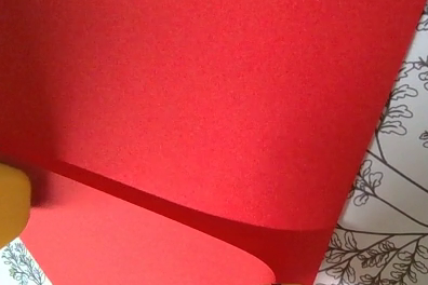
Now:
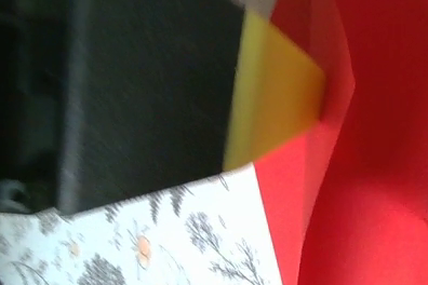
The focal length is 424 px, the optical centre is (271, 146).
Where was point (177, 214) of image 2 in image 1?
out of view
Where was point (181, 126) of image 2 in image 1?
out of view
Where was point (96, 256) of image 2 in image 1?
out of view
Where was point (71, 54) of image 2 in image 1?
out of view
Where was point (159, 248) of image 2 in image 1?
out of view
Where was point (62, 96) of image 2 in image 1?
out of view
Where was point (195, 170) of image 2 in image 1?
moved
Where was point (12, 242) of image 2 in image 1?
out of view
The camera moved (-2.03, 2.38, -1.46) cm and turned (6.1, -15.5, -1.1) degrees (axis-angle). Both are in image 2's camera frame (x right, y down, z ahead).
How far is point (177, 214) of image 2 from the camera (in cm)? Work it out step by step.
In image 1: out of view, so can't triangulate
Depth by eye: about 20.2 cm
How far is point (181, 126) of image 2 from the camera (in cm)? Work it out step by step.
In image 1: out of view, so can't triangulate
Depth by eye: about 8.7 cm
